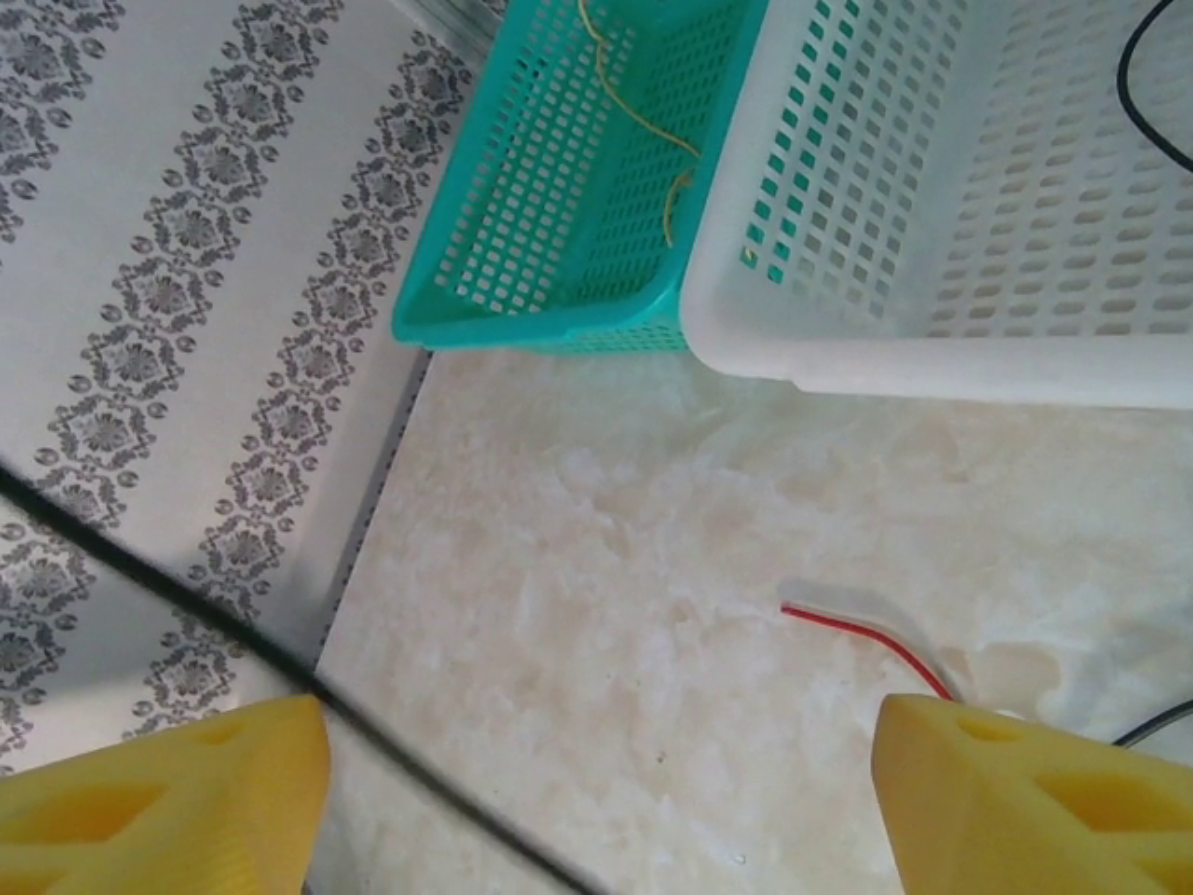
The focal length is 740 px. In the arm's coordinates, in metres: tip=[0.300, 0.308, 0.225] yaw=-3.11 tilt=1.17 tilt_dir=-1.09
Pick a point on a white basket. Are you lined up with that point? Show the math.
White basket: pixel (942, 219)
Going straight down, the gripper lands at: (1094, 811)
Gap right in the picture: about 0.015 m (measured in the arm's xy plane; from this camera angle, the point appears left of the landing spot)
Gap up in the picture: about 0.235 m
Picture right, in the arm's axes = (cos(yaw), sin(yaw)) = (cos(-3.11), sin(-3.11)) = (-1.000, -0.032)
Picture up, in the arm's axes = (-sin(yaw), cos(yaw)) = (0.032, -1.000)
Move = gap right * picture right + gap up * picture up = 0.015 * (-1.000, -0.032) + 0.235 * (0.032, -1.000) = (-0.007, -0.235) m
New position = tip + move = (0.300, 0.308) + (-0.007, -0.235) = (0.293, 0.073) m
Distance to move = sqrt((-0.007)^2 + (-0.235)^2) = 0.235 m
Lined up (within 0.02 m)? 0.235 >= 0.02, so no
